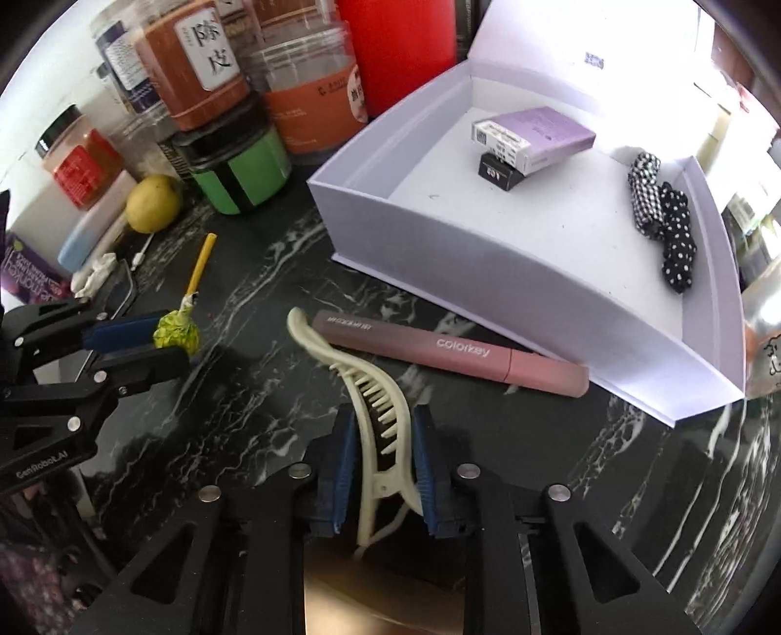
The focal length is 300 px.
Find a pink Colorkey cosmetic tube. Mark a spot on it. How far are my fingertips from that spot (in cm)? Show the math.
Where the fingertips would meet: at (386, 416), depth ≈ 12.9 cm
Pink Colorkey cosmetic tube: at (454, 359), depth ≈ 12.4 cm
Ahead = object depth − fingertip depth = 12.4 − 12.9 = -0.5 cm
Right of the fingertips ≈ 2.8 cm
Down from the fingertips ≈ -2.6 cm
Total distance = √(ahead² + right² + down²) = √((-0.5)² + 2.8² + (-2.6)²) = 3.9 cm
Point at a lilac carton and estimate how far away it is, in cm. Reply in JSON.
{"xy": [534, 134], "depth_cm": 14.3}
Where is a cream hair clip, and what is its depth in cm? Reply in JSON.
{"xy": [376, 405], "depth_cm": 12.1}
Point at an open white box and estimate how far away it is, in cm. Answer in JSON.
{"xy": [439, 244], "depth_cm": 10.8}
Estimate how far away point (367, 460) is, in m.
0.113
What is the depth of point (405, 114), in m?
0.147
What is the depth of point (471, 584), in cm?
4.5
